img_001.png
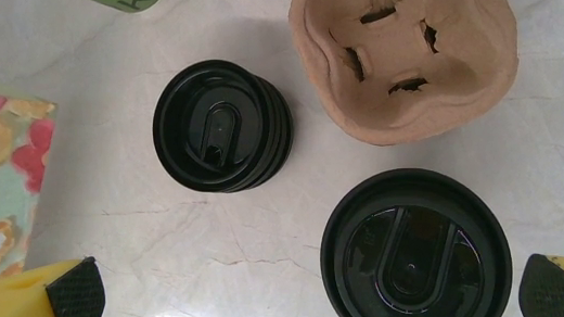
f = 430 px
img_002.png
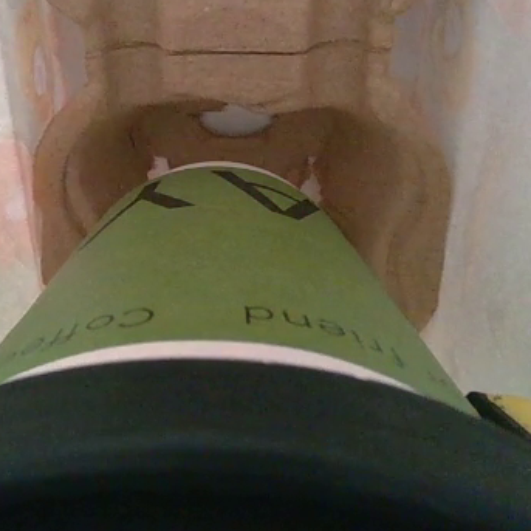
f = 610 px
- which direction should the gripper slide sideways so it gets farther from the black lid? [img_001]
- left
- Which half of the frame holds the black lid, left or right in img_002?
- left
